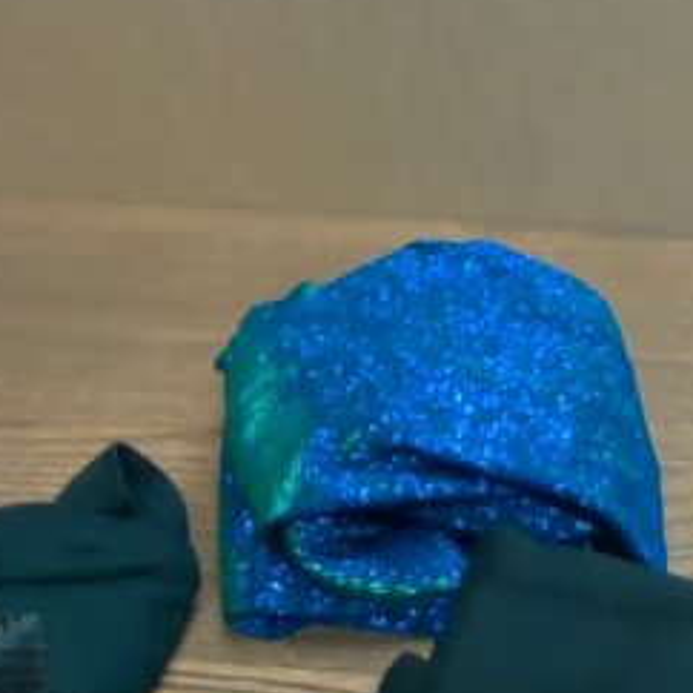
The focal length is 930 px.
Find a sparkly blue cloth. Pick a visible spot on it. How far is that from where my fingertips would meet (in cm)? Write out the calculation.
Where the fingertips would meet: pixel (477, 666), depth ≈ 9.5 cm
Sparkly blue cloth: pixel (430, 382), depth ≈ 32.0 cm
Ahead = object depth - fingertip depth = 32.0 - 9.5 = 22.5 cm
Right of the fingertips ≈ -1.8 cm
Down from the fingertips ≈ -1.8 cm
Distance = sqrt(ahead^2 + right^2 + down^2) = sqrt(22.5^2 + (-1.8)^2 + (-1.8)^2) = 22.6 cm
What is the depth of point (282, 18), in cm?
57.3
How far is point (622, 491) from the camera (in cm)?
30.4
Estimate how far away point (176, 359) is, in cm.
46.3
